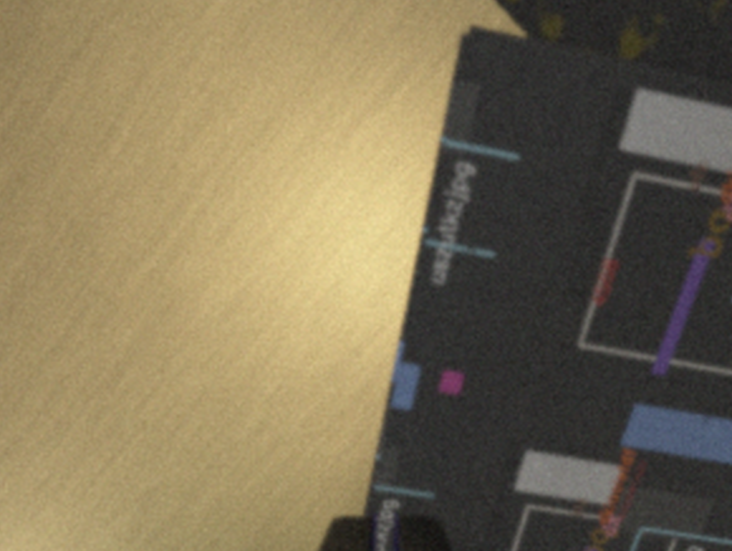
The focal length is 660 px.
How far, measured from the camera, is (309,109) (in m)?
0.116

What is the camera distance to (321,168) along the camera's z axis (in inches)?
4.64

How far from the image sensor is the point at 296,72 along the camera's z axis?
11.5cm

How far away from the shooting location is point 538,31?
4.45 inches

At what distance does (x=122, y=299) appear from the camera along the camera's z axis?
0.124 m

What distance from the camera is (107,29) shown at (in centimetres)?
11.4
